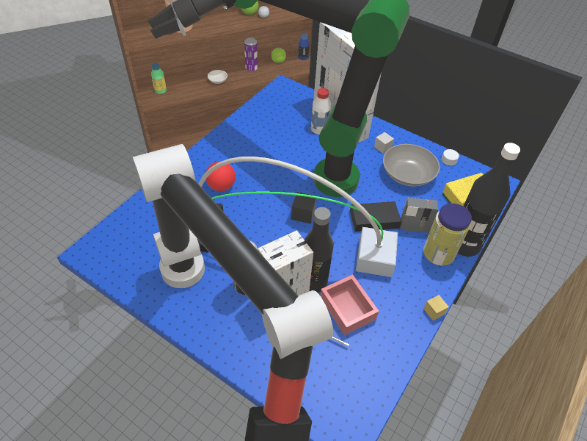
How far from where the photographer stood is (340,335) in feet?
3.385

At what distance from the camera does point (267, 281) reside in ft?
2.306

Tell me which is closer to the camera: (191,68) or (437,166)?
(437,166)

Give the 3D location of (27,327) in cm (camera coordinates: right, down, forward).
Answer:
(-105.4, 42.3, 200.9)

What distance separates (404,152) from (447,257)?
0.355 meters

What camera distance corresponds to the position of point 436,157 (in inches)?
51.83

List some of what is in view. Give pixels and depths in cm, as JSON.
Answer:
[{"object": "bottle", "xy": [488, 201], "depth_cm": 102.5}, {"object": "box", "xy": [418, 214], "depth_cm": 116.2}]

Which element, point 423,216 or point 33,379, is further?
point 33,379

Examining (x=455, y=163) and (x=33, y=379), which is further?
(x=33, y=379)

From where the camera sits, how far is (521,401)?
1204 millimetres

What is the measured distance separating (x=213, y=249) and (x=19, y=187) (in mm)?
2138

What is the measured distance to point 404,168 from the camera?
1.337 meters

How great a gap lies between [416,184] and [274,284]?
2.207ft

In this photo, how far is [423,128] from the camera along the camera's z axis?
1649 millimetres

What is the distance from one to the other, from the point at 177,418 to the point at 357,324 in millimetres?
1074

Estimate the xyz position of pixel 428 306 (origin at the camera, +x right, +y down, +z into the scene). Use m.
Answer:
(0.282, 0.179, 1.054)

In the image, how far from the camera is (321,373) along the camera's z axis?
981 mm

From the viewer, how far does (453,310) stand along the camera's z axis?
2.123m
